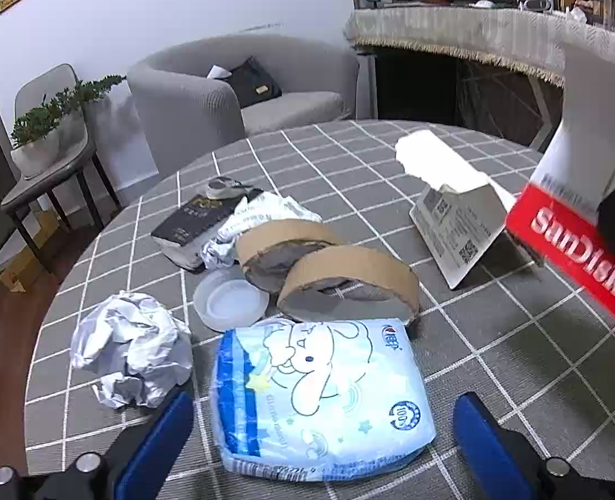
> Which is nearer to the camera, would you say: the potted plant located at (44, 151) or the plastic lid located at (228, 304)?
the plastic lid
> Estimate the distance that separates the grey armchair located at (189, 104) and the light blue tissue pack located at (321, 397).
0.868m
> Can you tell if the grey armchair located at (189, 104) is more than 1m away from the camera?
no
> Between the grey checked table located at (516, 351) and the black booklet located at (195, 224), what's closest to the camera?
the grey checked table
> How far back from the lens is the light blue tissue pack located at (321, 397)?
0.109m
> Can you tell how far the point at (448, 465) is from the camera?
0.097m
